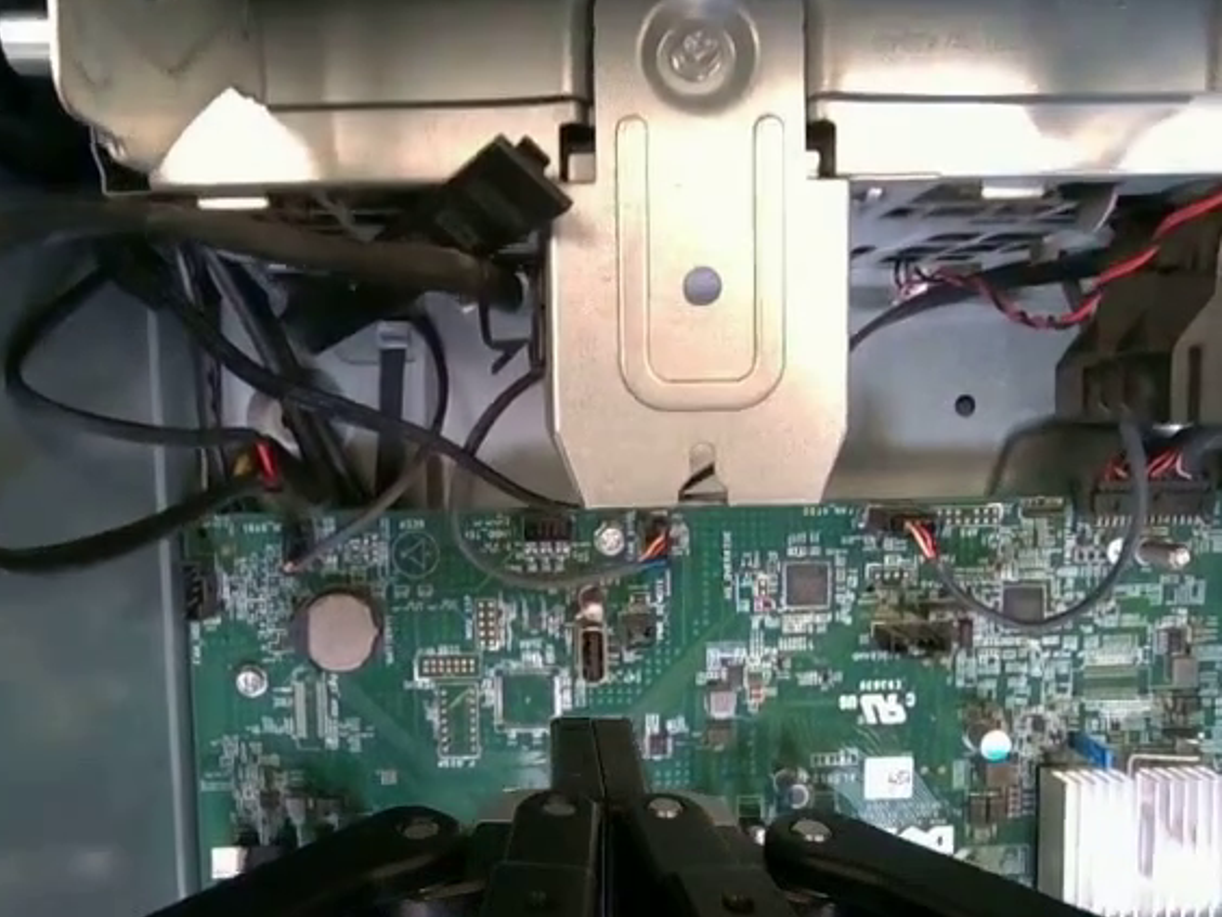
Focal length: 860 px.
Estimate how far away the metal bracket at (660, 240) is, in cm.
14.1
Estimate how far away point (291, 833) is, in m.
0.228
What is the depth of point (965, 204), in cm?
15.9
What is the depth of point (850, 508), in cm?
22.4
